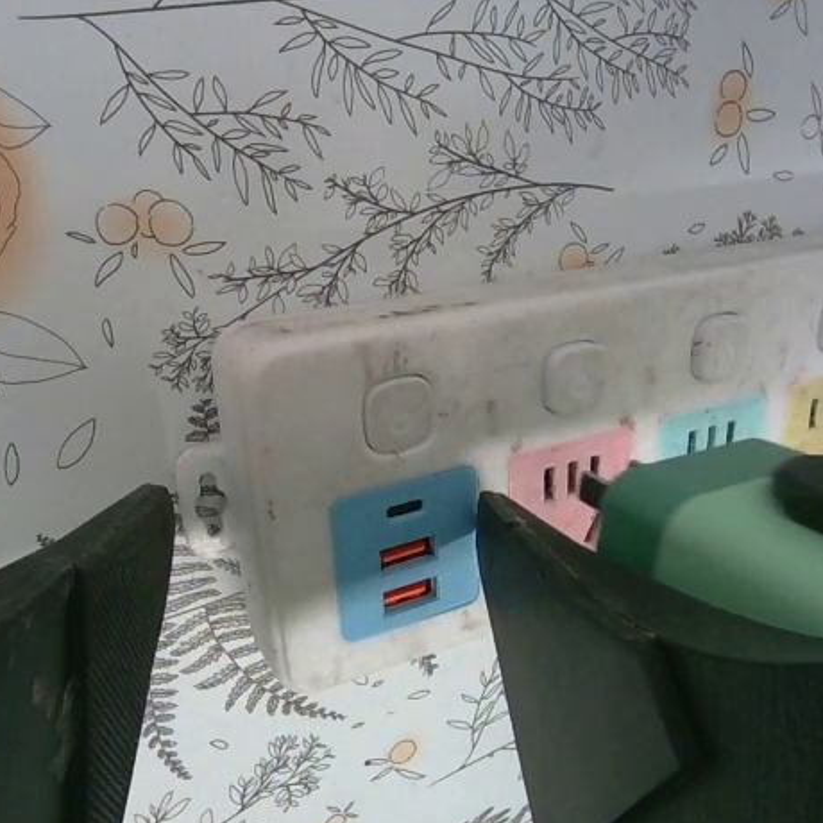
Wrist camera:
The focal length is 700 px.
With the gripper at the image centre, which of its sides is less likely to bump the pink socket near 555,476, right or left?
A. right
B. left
B. left

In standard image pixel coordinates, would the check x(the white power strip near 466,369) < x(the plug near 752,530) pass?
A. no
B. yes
B. yes

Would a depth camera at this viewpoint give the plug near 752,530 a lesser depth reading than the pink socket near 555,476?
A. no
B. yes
B. yes

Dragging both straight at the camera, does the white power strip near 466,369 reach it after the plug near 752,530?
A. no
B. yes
B. yes

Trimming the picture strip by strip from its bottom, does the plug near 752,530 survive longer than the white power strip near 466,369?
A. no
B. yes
A. no

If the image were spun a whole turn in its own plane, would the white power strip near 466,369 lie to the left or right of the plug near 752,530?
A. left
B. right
A. left

